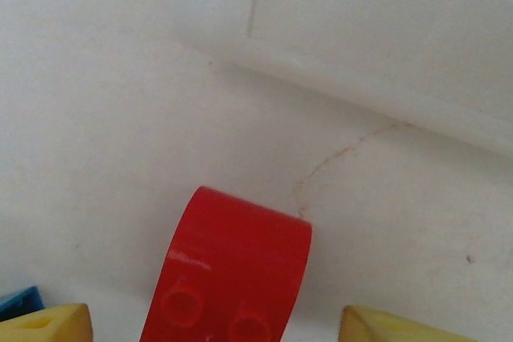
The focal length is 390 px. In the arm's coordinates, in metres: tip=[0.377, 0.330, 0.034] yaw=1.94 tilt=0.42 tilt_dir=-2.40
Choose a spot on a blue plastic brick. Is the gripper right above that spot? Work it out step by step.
Blue plastic brick: pixel (21, 303)
Where the gripper would land: (216, 324)
Offset right in the image ~ -0.059 m
Offset up in the image ~ -0.003 m
Image right, in the arm's axes = (cos(yaw), sin(yaw)) = (cos(1.94), sin(1.94)) = (-0.361, 0.933)
Image up, in the arm's axes = (-sin(yaw), cos(yaw)) = (-0.933, -0.361)
Move = offset right * image right + offset up * image up = -0.059 * (-0.361, 0.933) + (-0.003) * (-0.933, -0.361) = (0.024, -0.054) m
New position = tip + move = (0.377, 0.330) + (0.024, -0.054) = (0.401, 0.276) m
Distance to move = sqrt(0.024**2 + (-0.054)**2) = 0.059 m
Lined up (within 0.02 m)? 0.059 >= 0.02, so no
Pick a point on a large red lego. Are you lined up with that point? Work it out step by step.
Large red lego: pixel (231, 276)
Where the gripper would land: (216, 324)
Offset right in the image ~ 0.004 m
Offset up in the image ~ 0.012 m
Image right, in the arm's axes = (cos(yaw), sin(yaw)) = (cos(1.94), sin(1.94)) = (-0.361, 0.933)
Image up, in the arm's axes = (-sin(yaw), cos(yaw)) = (-0.933, -0.361)
Move = offset right * image right + offset up * image up = 0.004 * (-0.361, 0.933) + 0.012 * (-0.933, -0.361) = (-0.013, -0.001) m
New position = tip + move = (0.377, 0.330) + (-0.013, -0.001) = (0.364, 0.329) m
Distance to move = sqrt((-0.013)**2 + (-0.001)**2) = 0.013 m
Lined up (within 0.02 m)? 0.013 < 0.02, so yes
